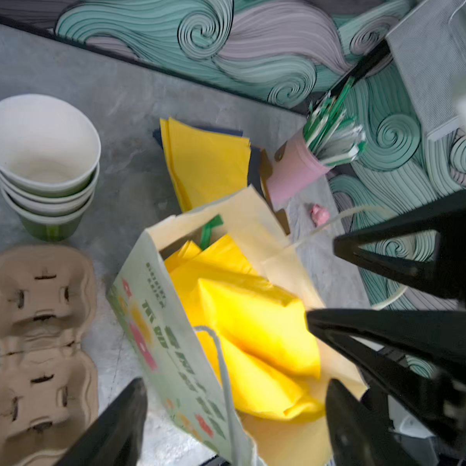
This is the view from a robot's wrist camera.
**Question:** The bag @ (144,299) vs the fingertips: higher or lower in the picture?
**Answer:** In the picture, the bag @ (144,299) appears higher than the fingertips.

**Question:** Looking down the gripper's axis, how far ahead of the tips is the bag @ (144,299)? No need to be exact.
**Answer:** It's 5 inches.

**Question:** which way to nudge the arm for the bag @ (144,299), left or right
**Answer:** Left, I think.

